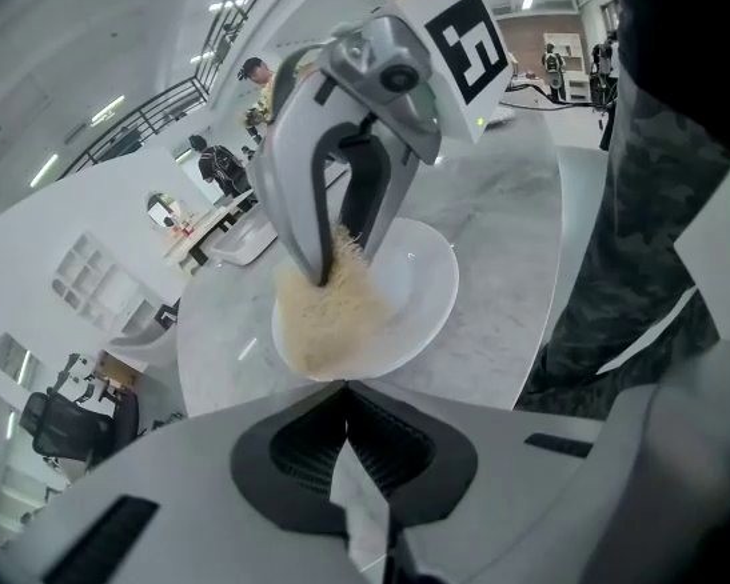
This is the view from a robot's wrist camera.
Estimate depth: pixel (x=358, y=328). Answer in cm. Answer: 11.4 centimeters
Depth check: which is nearer the camera, pixel (x=331, y=324) or pixel (x=160, y=296)? Answer: Pixel (x=331, y=324)
How far is pixel (x=511, y=262) from where the picture was taken, in cm? Answer: 12.8 centimeters
Say the depth of pixel (x=429, y=174). Answer in cm. Answer: 24.5 centimeters
Would you say pixel (x=389, y=195) sits under 20 centimeters away from the camera? Return a boolean. Answer: True
